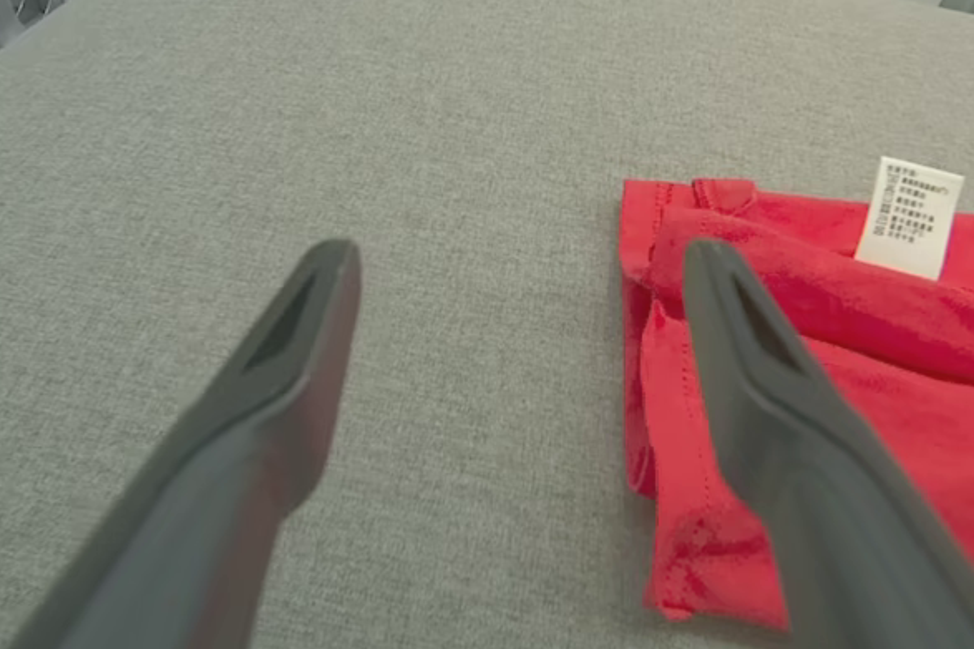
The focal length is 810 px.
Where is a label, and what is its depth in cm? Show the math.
Location: (905, 236)
Edges: (896, 270), (922, 167)
Size in pixels = sqrt((922 - 896)**2 + (270 - 167)**2) = 106 px
True size ~ 3.1 cm
Depth = focal length * true size / size in pixels = 810 * 3.1 / 106 = 23.7 cm
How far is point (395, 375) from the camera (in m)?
0.23
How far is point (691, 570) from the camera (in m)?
0.19
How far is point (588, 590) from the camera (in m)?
0.20
